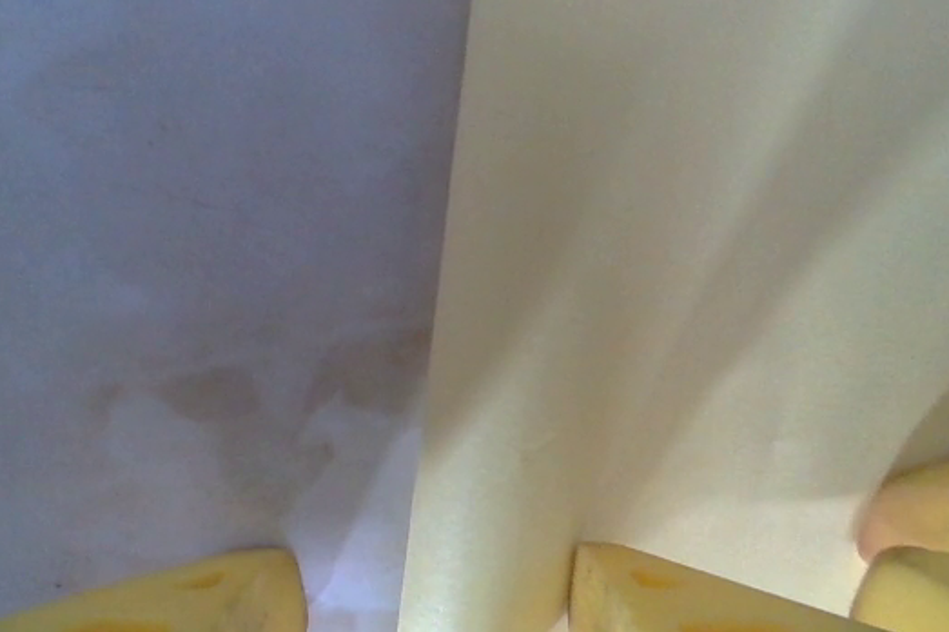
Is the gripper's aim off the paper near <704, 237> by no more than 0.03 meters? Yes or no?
no
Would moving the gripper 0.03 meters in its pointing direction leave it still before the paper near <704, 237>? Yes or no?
no
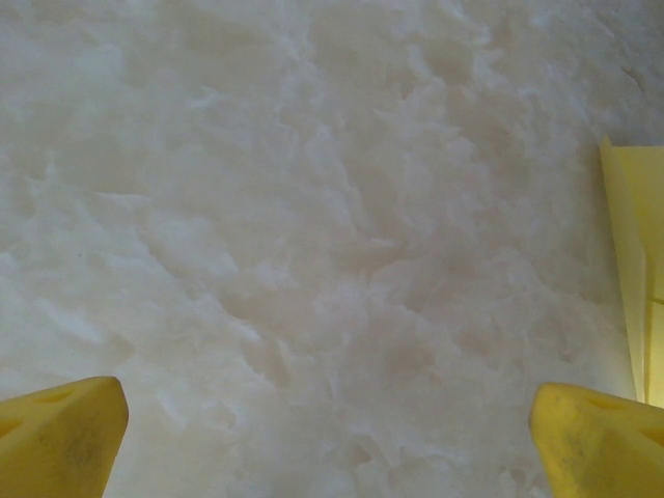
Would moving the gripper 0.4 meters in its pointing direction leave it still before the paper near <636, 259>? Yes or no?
no
